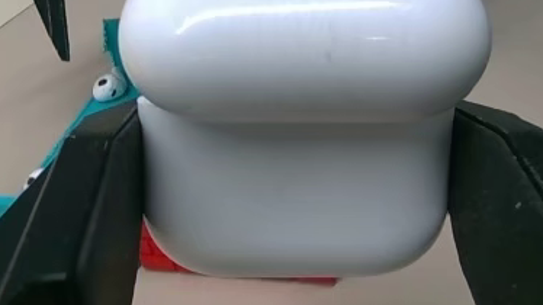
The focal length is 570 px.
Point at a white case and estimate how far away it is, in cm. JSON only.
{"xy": [302, 118], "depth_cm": 7.8}
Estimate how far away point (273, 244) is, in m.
0.09
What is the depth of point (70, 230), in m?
0.07
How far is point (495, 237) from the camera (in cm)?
7.6
